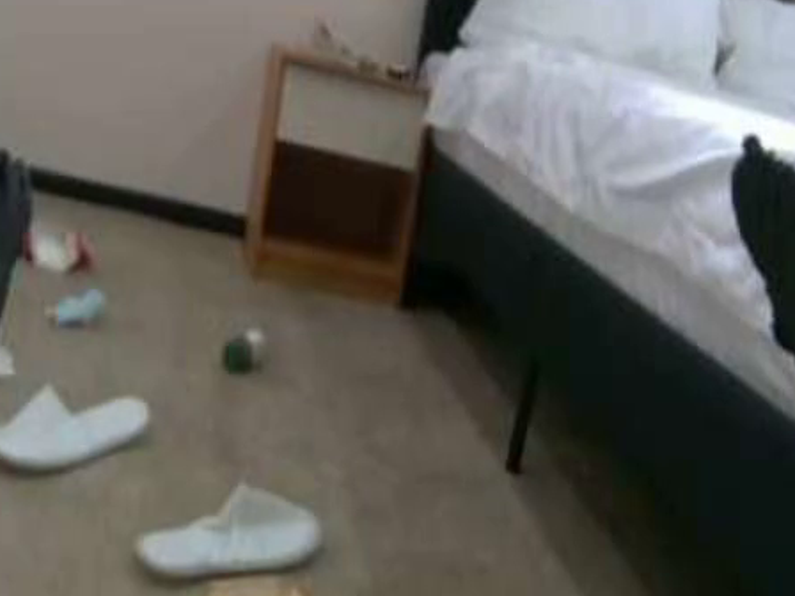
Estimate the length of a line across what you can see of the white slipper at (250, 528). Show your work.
Actual span ≈ 24.1 cm
Edge pixels: (141, 538), (318, 522)
Apparent span = √((318 - 141)² + (538 - 522)²) = 178 px
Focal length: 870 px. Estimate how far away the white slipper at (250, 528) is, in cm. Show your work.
Distance = focal length × actual span / apparent span = 870 × 24.1 / 178 = 117.8 cm
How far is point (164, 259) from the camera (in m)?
2.15
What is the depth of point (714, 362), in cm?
107.3
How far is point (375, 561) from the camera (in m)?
1.21
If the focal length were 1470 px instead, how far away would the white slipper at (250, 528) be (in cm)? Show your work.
Distance = focal length × actual span / apparent span = 1470 × 24.1 / 178 = 199.0 cm
